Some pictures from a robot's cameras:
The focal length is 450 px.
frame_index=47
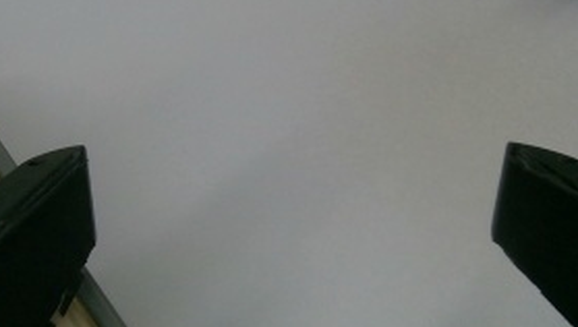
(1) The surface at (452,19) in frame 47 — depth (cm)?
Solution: 32.4cm.
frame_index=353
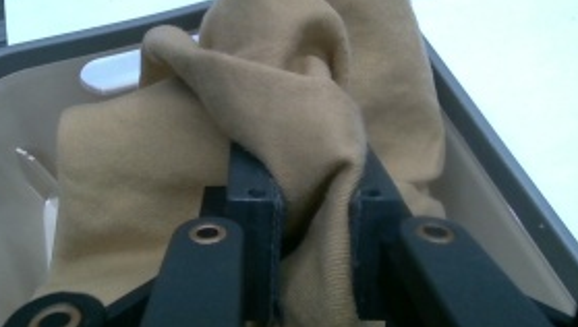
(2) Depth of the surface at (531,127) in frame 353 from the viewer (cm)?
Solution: 27.5cm.
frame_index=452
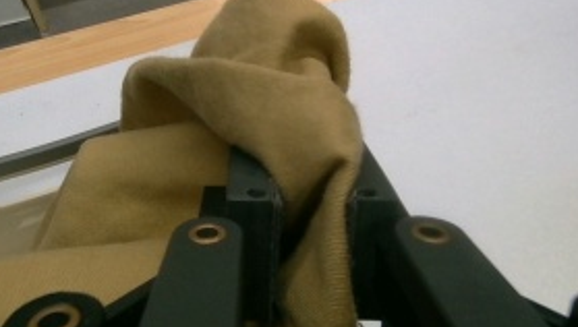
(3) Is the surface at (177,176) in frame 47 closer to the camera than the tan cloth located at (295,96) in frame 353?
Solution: No.
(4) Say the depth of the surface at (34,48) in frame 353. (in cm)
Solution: 17.1cm.
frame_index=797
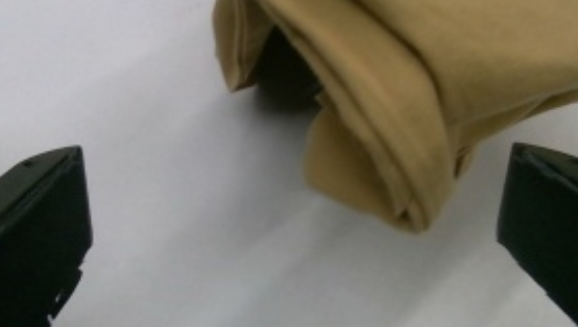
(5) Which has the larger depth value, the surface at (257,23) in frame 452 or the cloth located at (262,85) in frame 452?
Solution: The surface at (257,23) in frame 452.
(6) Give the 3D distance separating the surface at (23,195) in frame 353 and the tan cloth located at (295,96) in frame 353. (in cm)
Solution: 17.5cm.
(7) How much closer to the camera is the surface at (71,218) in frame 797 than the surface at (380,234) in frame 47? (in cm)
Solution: 13.8cm.
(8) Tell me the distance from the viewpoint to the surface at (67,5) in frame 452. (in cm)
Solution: 145.9cm.
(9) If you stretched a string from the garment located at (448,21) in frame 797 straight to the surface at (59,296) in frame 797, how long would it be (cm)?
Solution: 11.0cm.
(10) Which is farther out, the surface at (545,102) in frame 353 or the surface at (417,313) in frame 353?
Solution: The surface at (545,102) in frame 353.
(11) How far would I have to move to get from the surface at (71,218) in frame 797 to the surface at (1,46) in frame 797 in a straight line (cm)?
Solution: 22.8cm.
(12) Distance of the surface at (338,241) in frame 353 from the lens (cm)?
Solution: 8.4cm.
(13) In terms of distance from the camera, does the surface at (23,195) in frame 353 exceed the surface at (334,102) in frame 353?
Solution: Yes.
